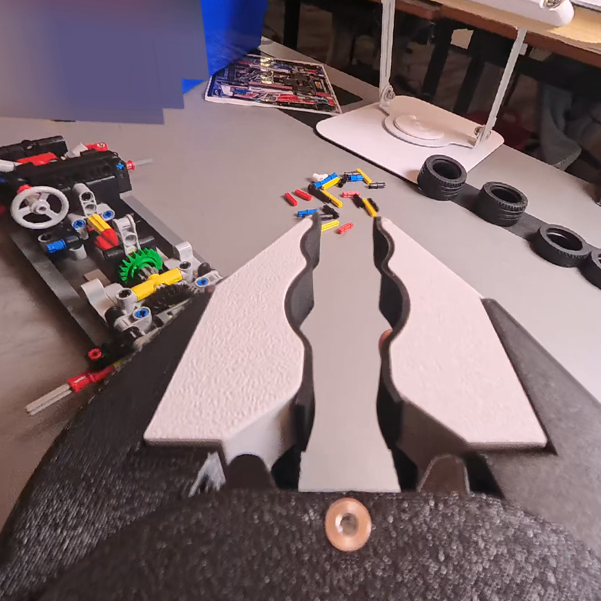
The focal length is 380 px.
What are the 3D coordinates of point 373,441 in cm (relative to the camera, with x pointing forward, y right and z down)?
(18.9, 3.7, 6.6)

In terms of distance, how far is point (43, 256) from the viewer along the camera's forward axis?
0.23m

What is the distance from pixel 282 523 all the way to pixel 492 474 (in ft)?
0.11

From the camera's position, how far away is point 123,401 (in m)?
0.08

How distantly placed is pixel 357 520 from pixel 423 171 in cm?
33.5

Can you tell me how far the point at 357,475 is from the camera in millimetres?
179

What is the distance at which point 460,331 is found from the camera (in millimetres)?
82

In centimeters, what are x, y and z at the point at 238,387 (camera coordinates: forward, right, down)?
(7.6, -1.1, 1.6)

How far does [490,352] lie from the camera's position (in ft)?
0.25

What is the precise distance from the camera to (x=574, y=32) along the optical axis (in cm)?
25.7

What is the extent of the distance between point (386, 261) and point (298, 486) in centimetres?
11.4

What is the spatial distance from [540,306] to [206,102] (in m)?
0.40

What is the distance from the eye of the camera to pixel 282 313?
9.1 cm

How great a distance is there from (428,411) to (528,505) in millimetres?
19

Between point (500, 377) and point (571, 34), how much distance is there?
0.34 meters

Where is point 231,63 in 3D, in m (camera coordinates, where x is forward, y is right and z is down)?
(0.523, -0.094, -0.336)

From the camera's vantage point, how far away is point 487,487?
62 mm

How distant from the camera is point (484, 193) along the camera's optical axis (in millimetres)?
318
